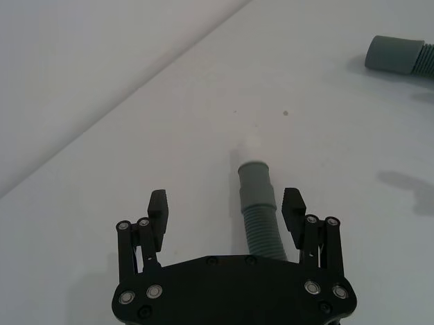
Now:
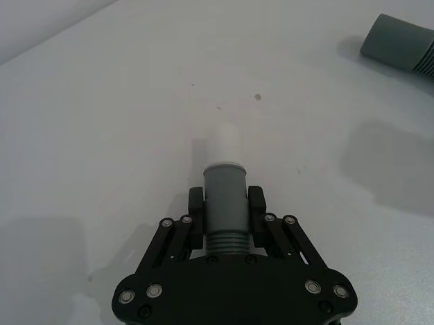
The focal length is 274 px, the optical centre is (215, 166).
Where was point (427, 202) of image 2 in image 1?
[420, 174]
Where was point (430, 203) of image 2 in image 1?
[422, 174]
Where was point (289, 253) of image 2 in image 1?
on the gripper
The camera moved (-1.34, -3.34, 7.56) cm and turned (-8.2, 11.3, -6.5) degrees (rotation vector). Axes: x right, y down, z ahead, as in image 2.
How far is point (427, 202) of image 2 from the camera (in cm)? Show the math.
Match in image 1: (420, 174)
Lens distortion: small
Without the rotation = (420, 174) rotated by (8.2, -11.3, 6.5) degrees = (346, 154)
Shift in x = 346 - 427 = -81 px
Pixels from centre = 346 - 215 = 131 px
Depth = (focal length * move right - pixels from centre * move ahead) / shift = (274 * (-1.34) - 131 * 7.56) / (-81) = (-367.16 - 990.36) / (-81) = -1357.52 / (-81) = 16.8 cm
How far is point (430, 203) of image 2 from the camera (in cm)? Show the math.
Match in image 1: (422, 174)
Lens distortion: small
Without the rotation = (422, 174) rotated by (8.2, -11.3, 6.5) degrees = (348, 154)
Shift in x = 348 - 430 = -82 px
Pixels from centre = 348 - 215 = 133 px
Depth = (focal length * move right - pixels from centre * move ahead) / shift = (274 * (-1.34) - 133 * 7.56) / (-82) = (-367.16 - 1005.48) / (-82) = -1372.64 / (-82) = 16.7 cm
